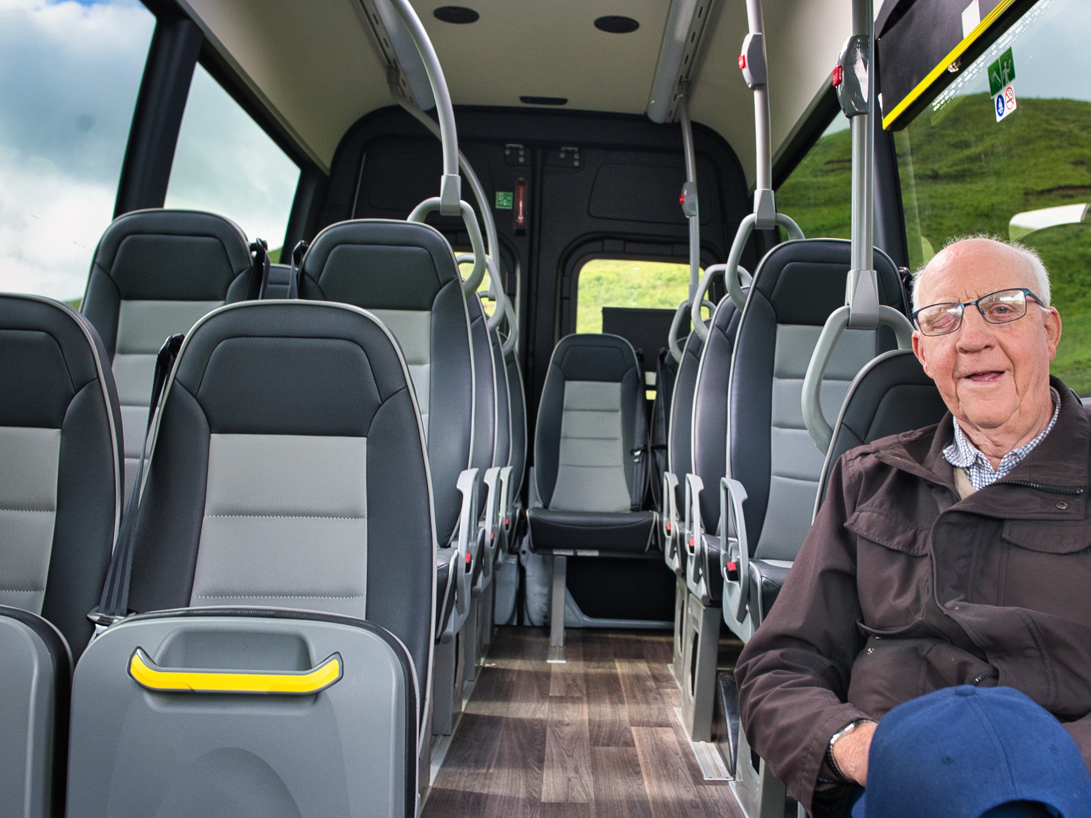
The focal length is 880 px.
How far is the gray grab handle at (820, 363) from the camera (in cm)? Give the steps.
Endpoints: (902, 314), (805, 427)
True size: about 28.8 cm
Size in the image = sqrt((902 - 805)^2 + (427 - 314)^2) = 149 px
Depth = focal length * true size / size in the image = 880 * 28.8 / 149 = 170.1 cm
